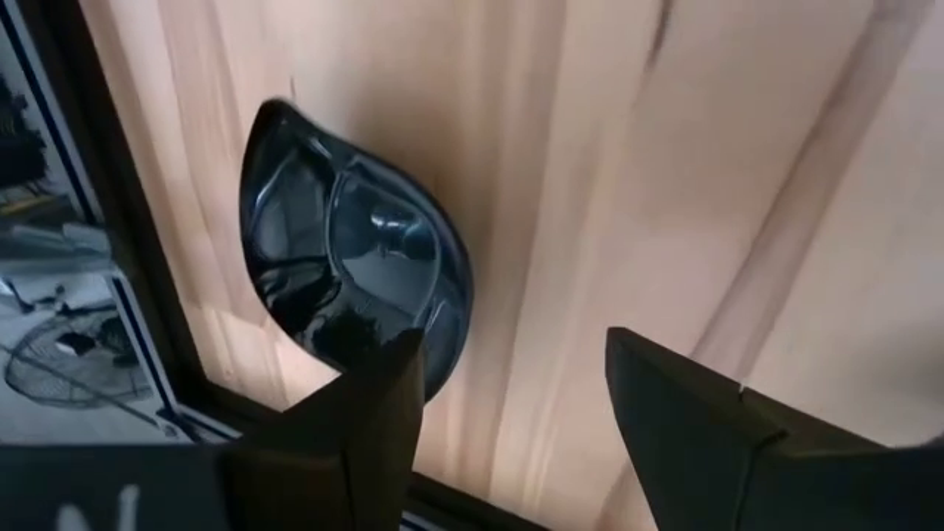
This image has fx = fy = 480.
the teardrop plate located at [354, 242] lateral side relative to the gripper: left
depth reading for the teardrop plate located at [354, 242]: 15 cm
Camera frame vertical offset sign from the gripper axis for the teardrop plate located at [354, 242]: up
